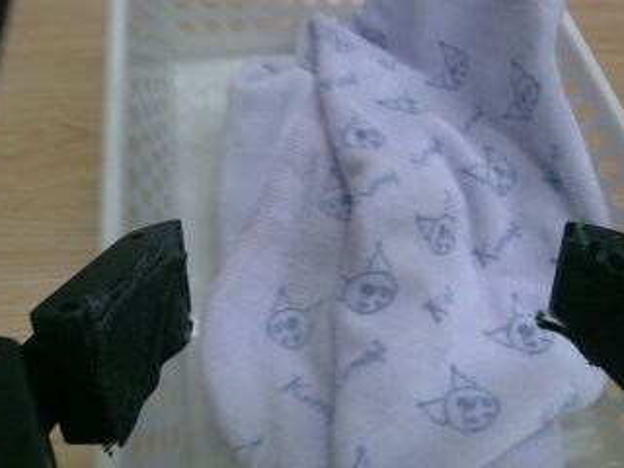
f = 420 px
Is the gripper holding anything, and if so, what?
Nothing, its jaws are open

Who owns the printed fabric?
The photo can't show who owns it.

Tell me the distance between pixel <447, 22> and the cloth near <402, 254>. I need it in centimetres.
14.8 centimetres

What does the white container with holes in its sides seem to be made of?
It seems to be made of plastic.

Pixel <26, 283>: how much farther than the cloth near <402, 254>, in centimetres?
4.4 centimetres

